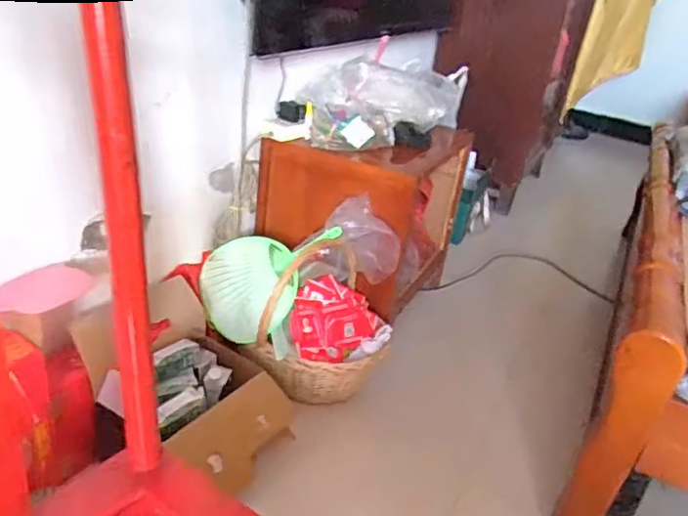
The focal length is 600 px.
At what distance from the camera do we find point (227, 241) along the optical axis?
4.849ft

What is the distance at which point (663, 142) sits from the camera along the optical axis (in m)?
2.100

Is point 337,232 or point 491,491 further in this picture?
point 337,232

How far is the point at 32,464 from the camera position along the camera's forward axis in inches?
37.94

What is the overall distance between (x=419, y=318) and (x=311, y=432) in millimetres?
1210

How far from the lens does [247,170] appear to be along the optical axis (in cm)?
150.1

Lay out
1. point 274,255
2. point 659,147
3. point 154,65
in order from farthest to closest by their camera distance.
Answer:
point 659,147 → point 274,255 → point 154,65

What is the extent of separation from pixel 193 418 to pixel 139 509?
500 millimetres

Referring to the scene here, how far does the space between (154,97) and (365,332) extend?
0.682 metres

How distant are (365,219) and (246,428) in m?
0.567

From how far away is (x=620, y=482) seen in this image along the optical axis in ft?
3.336

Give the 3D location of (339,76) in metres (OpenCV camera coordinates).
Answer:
(-0.011, -0.469, 1.550)

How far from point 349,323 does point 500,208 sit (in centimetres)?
155.7

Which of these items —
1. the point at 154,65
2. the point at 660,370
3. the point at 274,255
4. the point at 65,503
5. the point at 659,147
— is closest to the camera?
the point at 65,503

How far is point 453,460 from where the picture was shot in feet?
3.956

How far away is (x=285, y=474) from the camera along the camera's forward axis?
110.4 cm

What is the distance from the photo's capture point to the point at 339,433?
1.165m

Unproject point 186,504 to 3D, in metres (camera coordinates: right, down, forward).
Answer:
(-0.157, 0.245, 0.595)

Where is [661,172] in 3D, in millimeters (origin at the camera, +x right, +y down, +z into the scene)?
(932, -251, 1761)

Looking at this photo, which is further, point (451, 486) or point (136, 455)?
point (451, 486)

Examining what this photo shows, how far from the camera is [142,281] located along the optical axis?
0.548 meters

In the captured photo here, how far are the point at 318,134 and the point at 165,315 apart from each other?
58.8 centimetres

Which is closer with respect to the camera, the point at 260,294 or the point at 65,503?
the point at 65,503
